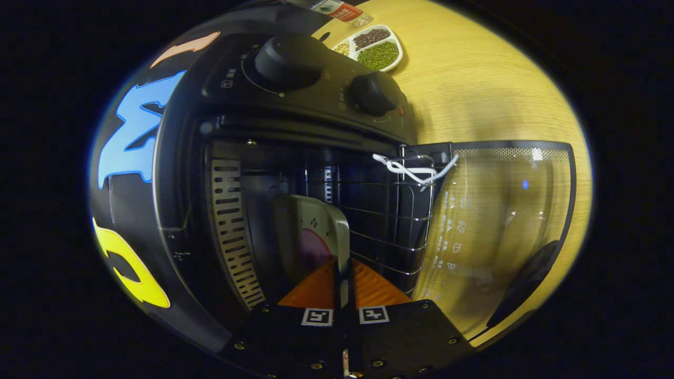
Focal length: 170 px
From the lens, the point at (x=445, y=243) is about 142 mm away.
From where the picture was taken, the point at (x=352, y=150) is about 110 mm away.
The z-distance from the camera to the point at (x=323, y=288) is 93 mm.
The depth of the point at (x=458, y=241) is 131 mm.
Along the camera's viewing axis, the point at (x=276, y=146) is 90 mm out.
